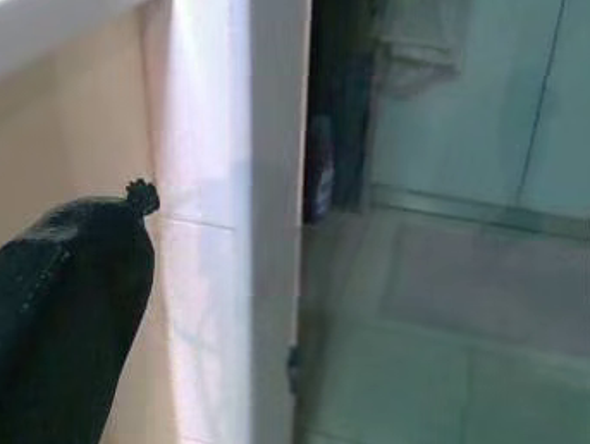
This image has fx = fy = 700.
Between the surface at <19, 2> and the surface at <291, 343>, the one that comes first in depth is the surface at <19, 2>.
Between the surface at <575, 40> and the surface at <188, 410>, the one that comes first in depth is the surface at <188, 410>.
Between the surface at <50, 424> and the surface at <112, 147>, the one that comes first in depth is the surface at <50, 424>.
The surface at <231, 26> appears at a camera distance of 483 millimetres.
